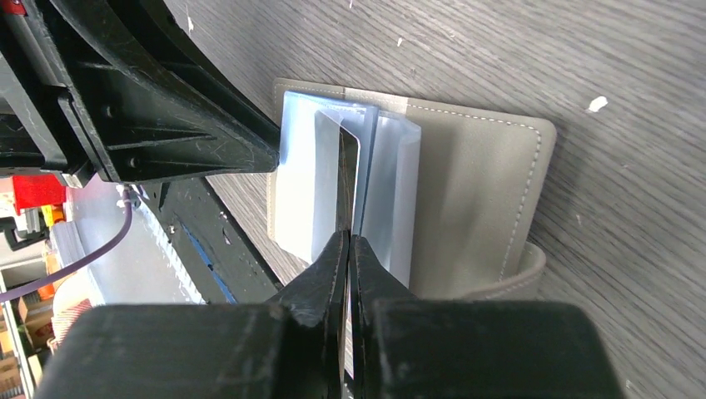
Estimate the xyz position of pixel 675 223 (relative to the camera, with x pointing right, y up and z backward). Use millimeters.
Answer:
(94, -7, -104)

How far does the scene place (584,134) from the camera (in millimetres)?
116

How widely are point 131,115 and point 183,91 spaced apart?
1.16 inches

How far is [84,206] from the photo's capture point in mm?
616

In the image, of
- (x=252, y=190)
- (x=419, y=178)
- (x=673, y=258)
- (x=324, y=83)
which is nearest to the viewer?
(x=673, y=258)

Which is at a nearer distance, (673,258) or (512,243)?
(673,258)

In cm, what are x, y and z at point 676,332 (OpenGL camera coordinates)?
(9.8, -4.0, -10.9)

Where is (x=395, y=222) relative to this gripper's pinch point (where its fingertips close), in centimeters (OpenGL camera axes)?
(2.1, 0.7, -0.9)

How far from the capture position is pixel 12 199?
0.661 metres

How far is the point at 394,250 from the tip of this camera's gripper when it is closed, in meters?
0.024

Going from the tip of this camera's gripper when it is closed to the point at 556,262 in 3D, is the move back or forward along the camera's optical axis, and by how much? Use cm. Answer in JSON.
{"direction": "back", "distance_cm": 2.2}

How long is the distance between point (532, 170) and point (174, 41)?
0.170 meters

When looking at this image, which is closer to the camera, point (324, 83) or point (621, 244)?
point (621, 244)

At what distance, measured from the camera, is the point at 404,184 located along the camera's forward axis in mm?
153

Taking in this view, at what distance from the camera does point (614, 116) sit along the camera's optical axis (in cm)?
11.0

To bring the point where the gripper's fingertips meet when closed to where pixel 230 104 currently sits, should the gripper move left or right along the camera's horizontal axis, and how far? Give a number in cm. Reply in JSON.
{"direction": "left", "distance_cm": 6.3}

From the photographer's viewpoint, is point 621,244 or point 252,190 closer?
point 621,244

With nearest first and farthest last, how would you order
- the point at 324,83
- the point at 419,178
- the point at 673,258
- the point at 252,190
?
the point at 673,258
the point at 419,178
the point at 324,83
the point at 252,190

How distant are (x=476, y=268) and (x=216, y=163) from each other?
0.141 meters

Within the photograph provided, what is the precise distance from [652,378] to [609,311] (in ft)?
0.076

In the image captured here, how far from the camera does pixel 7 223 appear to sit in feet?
4.174

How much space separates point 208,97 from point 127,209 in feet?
1.033

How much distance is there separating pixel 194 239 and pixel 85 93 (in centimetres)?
20.1

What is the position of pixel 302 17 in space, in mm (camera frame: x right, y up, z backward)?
(-28, 98, -191)

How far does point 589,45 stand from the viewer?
0.363 ft

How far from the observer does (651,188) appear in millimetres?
107

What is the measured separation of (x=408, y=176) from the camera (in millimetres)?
152
